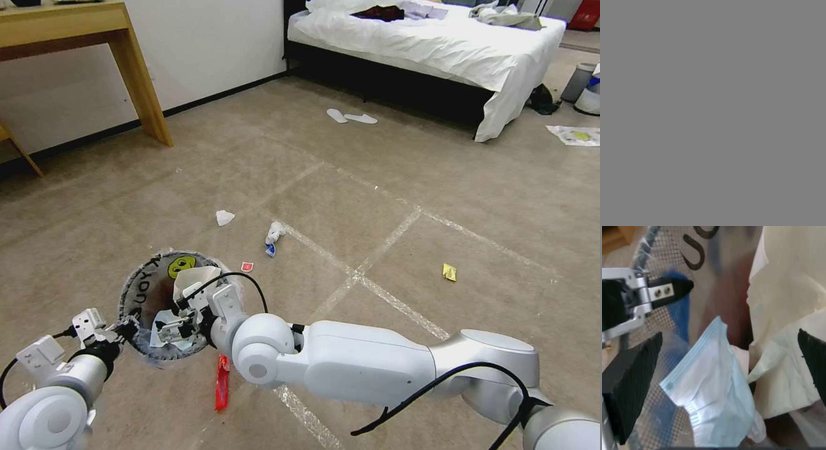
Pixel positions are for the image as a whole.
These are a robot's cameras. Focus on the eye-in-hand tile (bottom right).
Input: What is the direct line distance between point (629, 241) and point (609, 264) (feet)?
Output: 0.6
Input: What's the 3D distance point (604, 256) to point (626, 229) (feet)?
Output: 0.8
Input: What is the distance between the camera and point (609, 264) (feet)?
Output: 4.0
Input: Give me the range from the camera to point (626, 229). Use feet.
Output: 4.1
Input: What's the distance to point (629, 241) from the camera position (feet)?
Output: 4.2
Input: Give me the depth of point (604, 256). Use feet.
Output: 4.2
